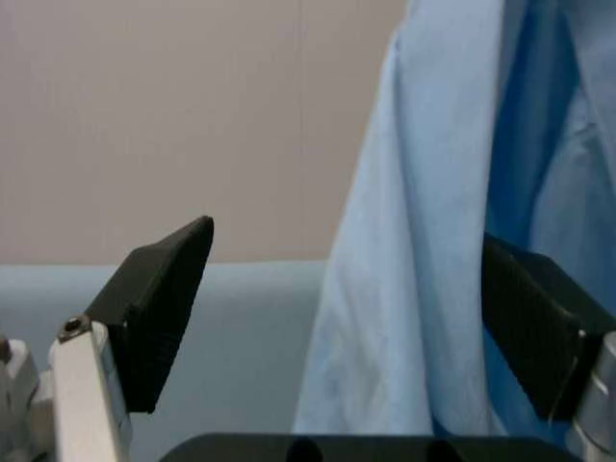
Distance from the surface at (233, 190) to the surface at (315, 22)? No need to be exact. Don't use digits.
Thirty-one centimetres.
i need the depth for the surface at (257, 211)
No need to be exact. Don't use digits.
Sixty-six centimetres.
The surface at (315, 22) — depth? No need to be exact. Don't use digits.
Sixty-four centimetres.
